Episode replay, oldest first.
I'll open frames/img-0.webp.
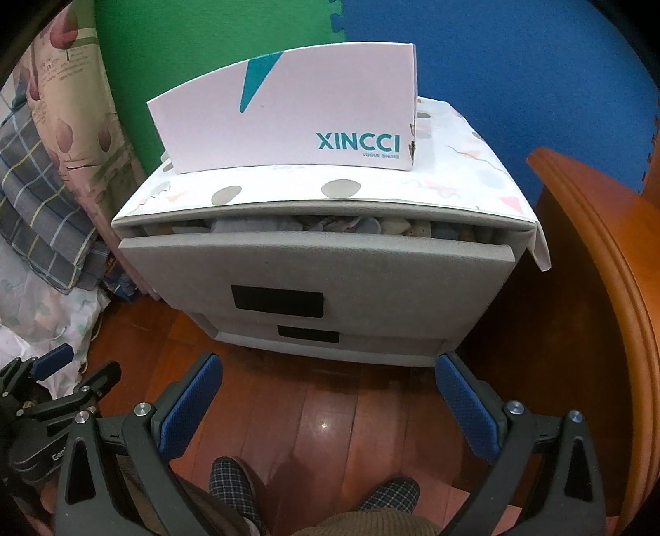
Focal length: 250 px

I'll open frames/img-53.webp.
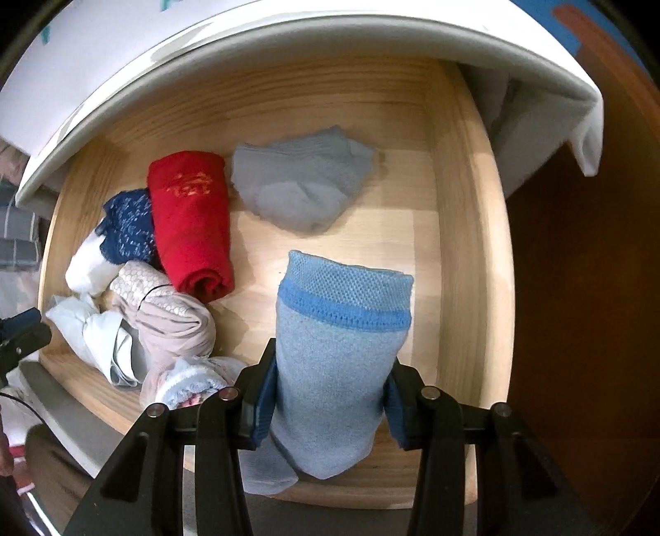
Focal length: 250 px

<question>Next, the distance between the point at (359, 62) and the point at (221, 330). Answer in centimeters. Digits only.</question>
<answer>23.7</answer>
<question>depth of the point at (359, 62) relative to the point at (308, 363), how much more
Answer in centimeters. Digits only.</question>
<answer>7.2</answer>
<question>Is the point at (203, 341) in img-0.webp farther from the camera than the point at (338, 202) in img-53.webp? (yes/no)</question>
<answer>Yes.</answer>
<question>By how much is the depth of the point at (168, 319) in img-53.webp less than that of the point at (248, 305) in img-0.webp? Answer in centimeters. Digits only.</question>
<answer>15.2</answer>
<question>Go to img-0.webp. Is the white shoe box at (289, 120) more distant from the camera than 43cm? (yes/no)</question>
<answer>No.</answer>
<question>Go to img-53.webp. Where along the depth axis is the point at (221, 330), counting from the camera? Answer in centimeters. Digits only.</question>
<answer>17.0</answer>
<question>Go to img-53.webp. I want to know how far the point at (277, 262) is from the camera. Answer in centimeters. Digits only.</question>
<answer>16.8</answer>
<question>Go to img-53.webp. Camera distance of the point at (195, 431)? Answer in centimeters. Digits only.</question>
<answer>6.3</answer>
